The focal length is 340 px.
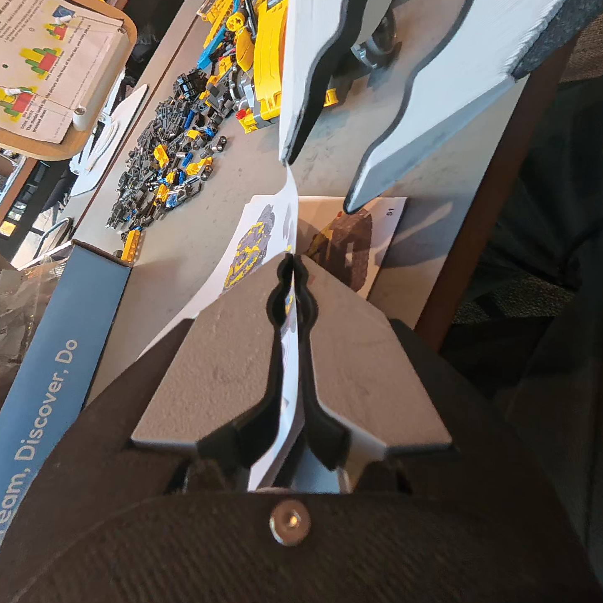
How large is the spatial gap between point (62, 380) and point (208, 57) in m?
0.410

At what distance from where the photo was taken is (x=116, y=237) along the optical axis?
0.398 meters

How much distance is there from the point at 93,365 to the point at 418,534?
318mm

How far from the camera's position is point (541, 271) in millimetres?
323

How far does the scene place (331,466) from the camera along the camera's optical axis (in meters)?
0.078

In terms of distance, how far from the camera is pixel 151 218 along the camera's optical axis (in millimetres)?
343

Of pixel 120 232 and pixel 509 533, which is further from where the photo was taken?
pixel 120 232

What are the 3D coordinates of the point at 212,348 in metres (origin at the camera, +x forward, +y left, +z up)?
(0.086, 0.023, -0.012)

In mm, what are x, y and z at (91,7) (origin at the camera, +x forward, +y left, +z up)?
(530, 353, 492)

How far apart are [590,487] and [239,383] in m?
0.190

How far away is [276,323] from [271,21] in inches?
8.52

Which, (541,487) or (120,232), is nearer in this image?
(541,487)

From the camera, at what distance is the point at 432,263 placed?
14.3cm

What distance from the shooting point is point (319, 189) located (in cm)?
20.3

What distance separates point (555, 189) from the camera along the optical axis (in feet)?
0.861

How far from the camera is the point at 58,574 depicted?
45mm

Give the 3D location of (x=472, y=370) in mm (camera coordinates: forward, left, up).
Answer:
(245, -121, -48)

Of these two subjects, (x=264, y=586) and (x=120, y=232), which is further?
(x=120, y=232)

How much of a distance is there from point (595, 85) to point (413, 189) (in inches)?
9.17

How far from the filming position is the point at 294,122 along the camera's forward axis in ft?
0.395

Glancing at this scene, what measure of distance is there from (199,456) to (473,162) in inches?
6.10
